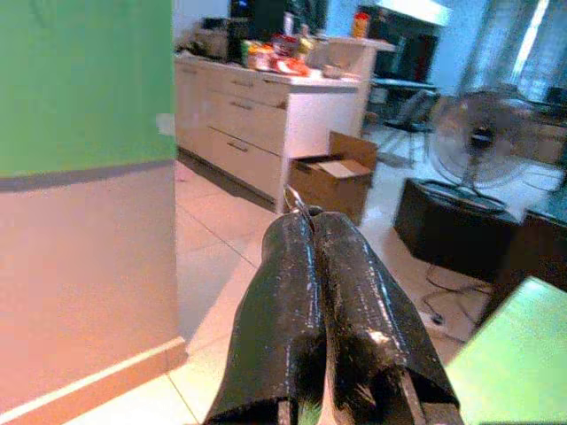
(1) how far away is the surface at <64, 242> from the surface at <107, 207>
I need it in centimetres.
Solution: 10.3
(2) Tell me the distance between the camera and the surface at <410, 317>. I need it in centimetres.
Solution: 6.1
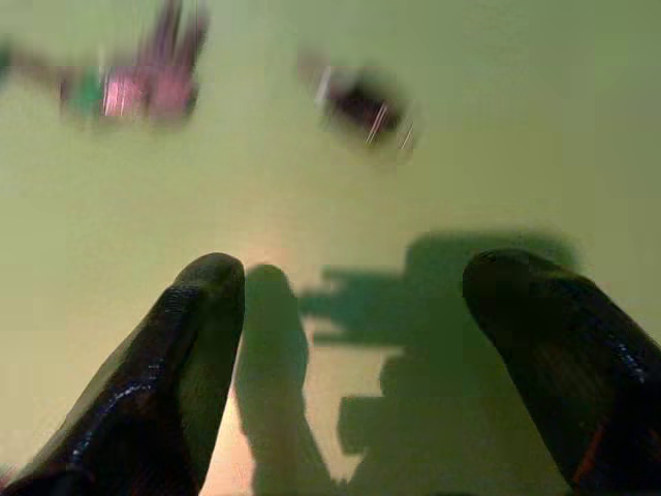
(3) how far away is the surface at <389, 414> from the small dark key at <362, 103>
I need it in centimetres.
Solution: 9.4
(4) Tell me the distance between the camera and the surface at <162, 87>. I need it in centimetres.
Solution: 13.4
